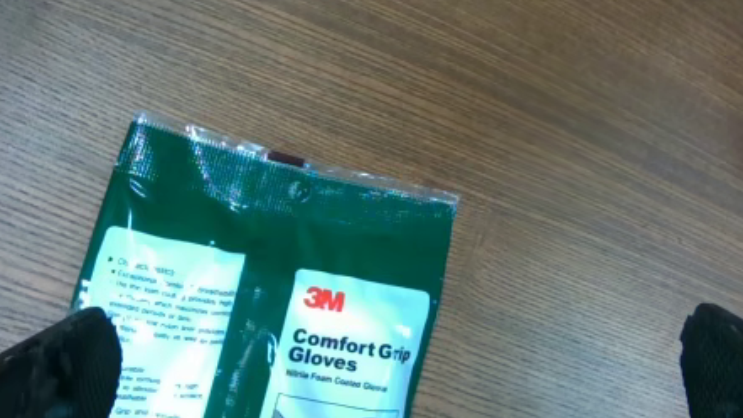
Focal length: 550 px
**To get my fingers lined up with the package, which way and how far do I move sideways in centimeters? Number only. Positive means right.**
-5.4

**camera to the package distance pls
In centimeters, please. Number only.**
21.1

